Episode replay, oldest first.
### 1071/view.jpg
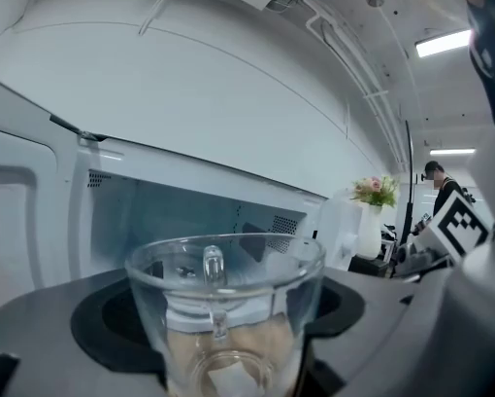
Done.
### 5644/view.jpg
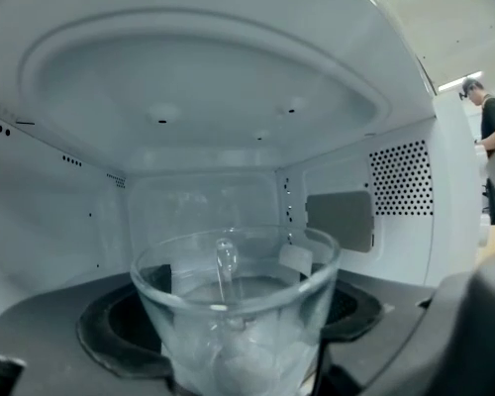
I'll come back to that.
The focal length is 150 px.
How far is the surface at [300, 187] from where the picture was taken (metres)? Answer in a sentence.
From the lens, the surface at [300, 187] is about 0.246 m away.
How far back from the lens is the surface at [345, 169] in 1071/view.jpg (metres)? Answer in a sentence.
The scene depth at the surface at [345, 169] in 1071/view.jpg is 1.905 m.
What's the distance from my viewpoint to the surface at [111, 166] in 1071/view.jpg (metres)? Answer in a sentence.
The surface at [111, 166] in 1071/view.jpg appears at a camera distance of 0.099 m.
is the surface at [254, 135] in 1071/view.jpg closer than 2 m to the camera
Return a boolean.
True
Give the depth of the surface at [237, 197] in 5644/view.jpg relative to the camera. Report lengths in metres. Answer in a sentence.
The distance from the camera to the surface at [237, 197] in 5644/view.jpg is 0.274 m.
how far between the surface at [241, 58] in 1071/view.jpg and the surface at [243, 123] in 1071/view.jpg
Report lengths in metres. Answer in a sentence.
A string stretched from the surface at [241, 58] in 1071/view.jpg to the surface at [243, 123] in 1071/view.jpg would measure 0.663 m.
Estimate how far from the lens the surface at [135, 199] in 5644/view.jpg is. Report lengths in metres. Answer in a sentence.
The scene depth at the surface at [135, 199] in 5644/view.jpg is 0.208 m.
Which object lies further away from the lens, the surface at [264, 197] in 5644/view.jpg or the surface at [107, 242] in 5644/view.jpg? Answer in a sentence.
For the surface at [264, 197] in 5644/view.jpg versus the surface at [107, 242] in 5644/view.jpg, the deeper object is the surface at [264, 197] in 5644/view.jpg.
